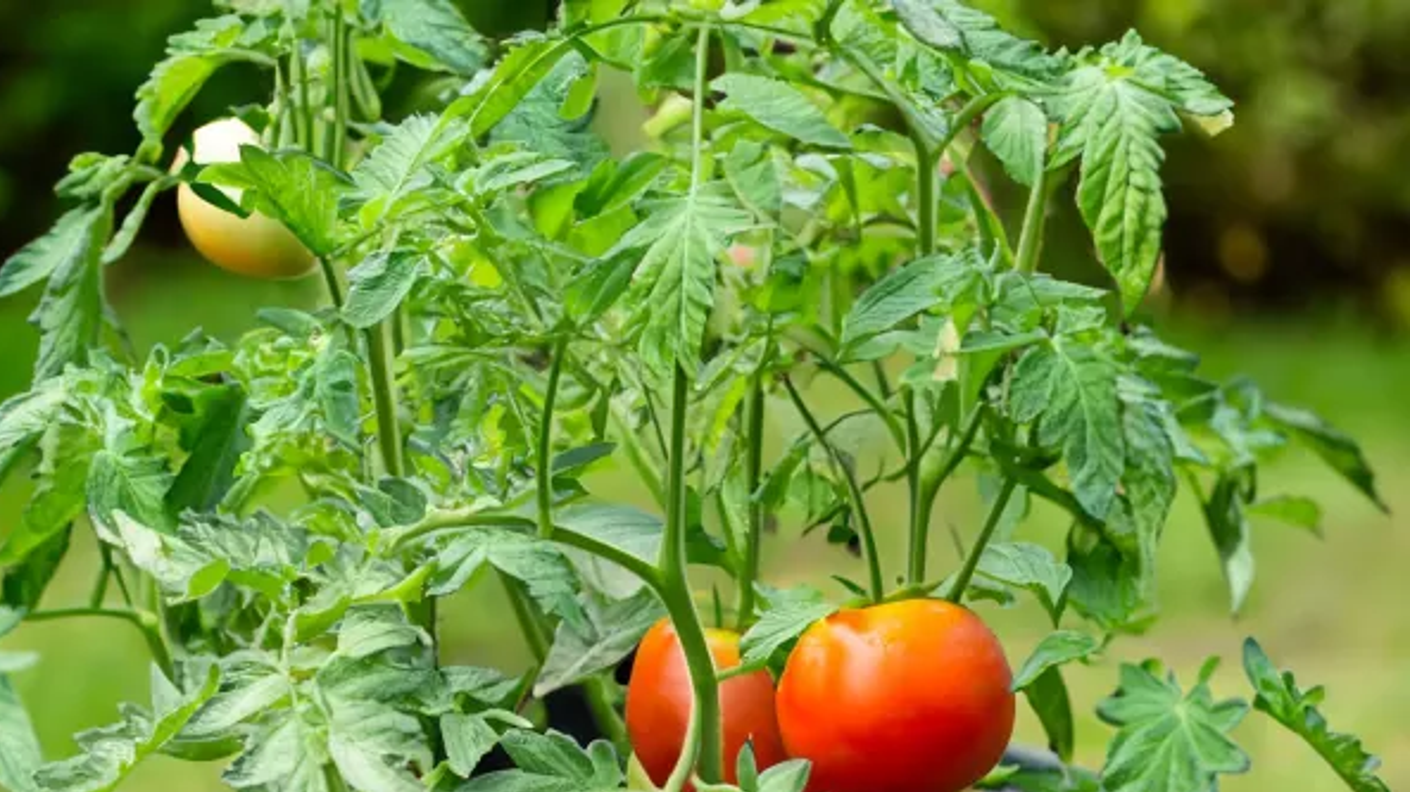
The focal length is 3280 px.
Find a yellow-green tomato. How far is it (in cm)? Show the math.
Position in the image: (229, 229)
Edge pixels: (193, 134), (272, 279)
Span in pixels = √((272 - 193)² + (279 - 134)²) = 165 px
True span ≈ 5.2 cm
Distance = focal length · true span / span in pixels = 3280 · 5.2 / 165 = 103.4 cm
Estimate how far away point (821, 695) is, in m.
0.96
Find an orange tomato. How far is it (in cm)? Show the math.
Position in the image: (897, 705)
Edge pixels: (783, 738), (1009, 671)
Span in pixels = √((1009 - 783)² + (738 - 671)²) = 236 px
True span ≈ 6.9 cm
Distance = focal length · true span / span in pixels = 3280 · 6.9 / 236 = 95.9 cm
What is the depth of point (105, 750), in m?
0.90
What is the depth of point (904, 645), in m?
0.95
